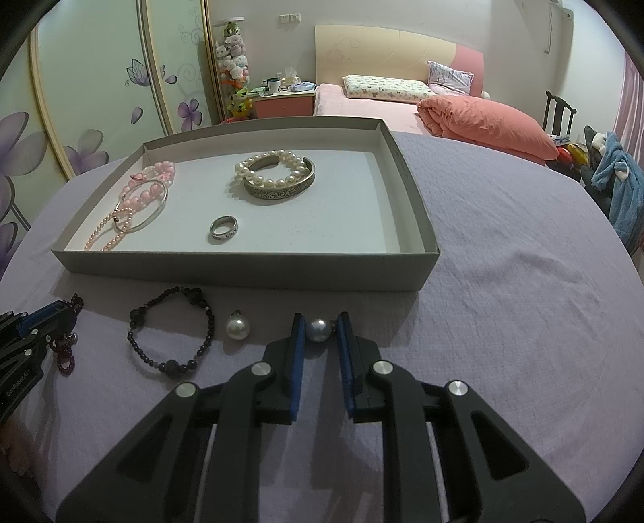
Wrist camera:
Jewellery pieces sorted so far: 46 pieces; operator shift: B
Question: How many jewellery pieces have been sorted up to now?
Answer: So far, 46 pieces have been sorted.

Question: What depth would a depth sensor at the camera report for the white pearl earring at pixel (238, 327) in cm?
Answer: ~12 cm.

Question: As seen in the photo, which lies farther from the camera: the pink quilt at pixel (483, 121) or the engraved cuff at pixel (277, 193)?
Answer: The pink quilt.

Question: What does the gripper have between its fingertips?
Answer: A silvery-grey pearl-like bead

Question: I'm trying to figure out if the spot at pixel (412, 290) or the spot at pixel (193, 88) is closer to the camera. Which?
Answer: The spot at pixel (412, 290).

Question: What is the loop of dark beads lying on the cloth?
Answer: A black beaded bracelet

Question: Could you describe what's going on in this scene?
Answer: A black gripper is working over a table covered with a pale lavender cloth, where a shallow grey box with a white inside holds bracelets and a ring. More jewellery lies on the cloth in front of the box. Behind the table is a bedroom with a bed, a bedside cabinet and doors decorated with purple flowers and butterflies.

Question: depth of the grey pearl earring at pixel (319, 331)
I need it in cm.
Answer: ~12 cm.

